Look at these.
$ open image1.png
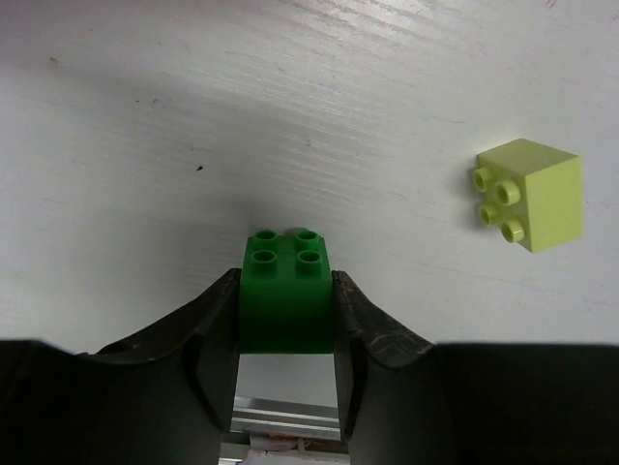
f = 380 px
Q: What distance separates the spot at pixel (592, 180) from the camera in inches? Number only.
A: 6.4
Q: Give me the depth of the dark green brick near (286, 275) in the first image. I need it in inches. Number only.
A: 5.2
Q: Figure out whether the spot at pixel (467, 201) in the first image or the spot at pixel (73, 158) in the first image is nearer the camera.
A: spot at pixel (73, 158) in the first image
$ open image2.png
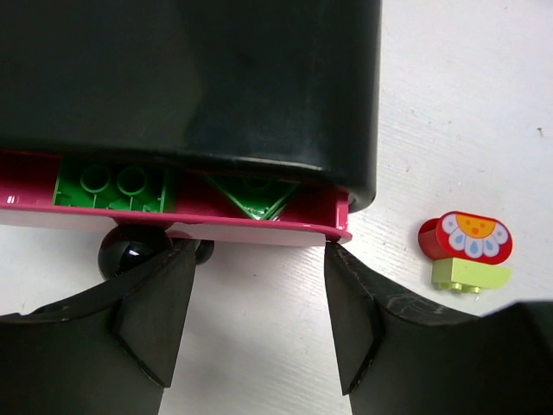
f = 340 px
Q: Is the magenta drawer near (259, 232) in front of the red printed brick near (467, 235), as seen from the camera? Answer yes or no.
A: yes
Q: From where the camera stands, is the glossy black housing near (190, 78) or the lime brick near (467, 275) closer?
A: glossy black housing
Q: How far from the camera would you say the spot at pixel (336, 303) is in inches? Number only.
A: 4.7
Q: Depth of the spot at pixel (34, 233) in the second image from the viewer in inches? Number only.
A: 11.5
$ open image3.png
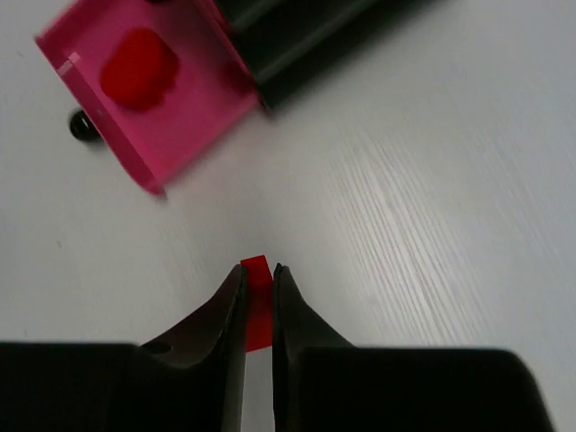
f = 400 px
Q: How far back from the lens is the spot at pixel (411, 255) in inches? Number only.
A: 12.3
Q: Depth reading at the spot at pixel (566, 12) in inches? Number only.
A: 12.5
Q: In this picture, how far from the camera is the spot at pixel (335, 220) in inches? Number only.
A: 12.8
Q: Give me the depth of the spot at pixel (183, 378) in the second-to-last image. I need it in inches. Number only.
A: 10.7
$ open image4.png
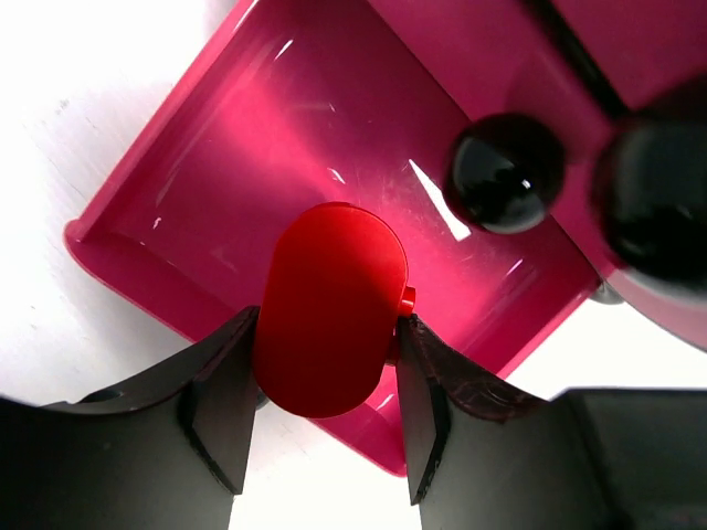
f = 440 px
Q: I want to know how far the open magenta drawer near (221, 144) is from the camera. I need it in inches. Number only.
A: 7.0
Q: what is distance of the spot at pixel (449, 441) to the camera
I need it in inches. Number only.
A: 2.8
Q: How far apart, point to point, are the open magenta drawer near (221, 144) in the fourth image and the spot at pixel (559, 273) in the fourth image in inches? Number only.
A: 6.2
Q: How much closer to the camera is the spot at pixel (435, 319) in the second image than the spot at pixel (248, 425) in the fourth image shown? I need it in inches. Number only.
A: 2.2
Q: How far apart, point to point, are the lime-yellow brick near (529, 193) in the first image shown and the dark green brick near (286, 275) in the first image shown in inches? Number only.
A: 3.4
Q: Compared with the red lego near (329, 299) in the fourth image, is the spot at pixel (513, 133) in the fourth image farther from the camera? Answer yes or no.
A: no
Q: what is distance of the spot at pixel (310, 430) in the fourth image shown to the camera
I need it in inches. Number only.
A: 8.9
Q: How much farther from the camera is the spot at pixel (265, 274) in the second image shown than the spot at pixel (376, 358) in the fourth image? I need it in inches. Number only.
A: 6.5
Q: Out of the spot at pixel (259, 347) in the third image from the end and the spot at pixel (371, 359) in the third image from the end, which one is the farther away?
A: spot at pixel (259, 347) in the third image from the end
